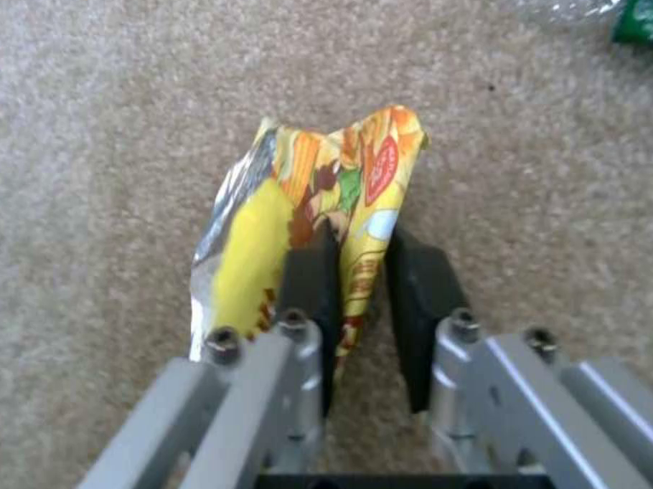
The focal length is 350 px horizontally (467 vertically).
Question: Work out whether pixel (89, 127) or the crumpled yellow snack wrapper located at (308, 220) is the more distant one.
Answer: Pixel (89, 127) is more distant.

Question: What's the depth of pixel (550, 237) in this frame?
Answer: 14.4 cm from the camera.

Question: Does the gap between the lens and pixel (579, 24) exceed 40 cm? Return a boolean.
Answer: False

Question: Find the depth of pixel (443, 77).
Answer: About 16.8 cm from the camera.

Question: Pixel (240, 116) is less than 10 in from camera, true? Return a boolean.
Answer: True

